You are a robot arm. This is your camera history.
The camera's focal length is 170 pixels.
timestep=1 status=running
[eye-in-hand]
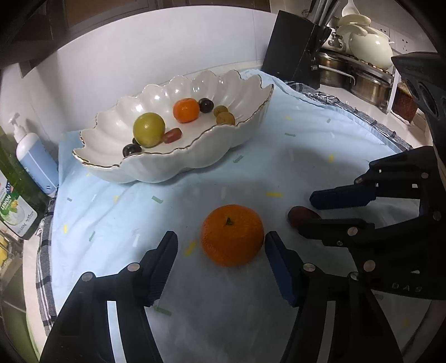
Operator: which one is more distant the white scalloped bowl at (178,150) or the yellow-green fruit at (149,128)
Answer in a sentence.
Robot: The yellow-green fruit is the farther one.
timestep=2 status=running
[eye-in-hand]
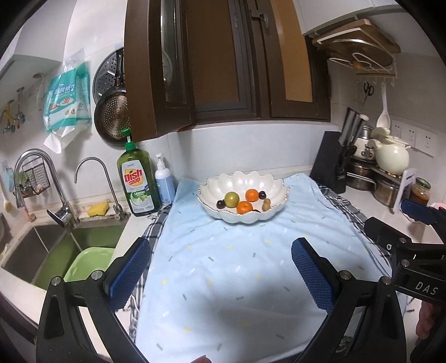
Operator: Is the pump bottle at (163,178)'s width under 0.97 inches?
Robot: No.
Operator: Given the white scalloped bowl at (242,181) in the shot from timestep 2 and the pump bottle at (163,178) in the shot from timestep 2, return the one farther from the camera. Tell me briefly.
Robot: Looks like the white scalloped bowl.
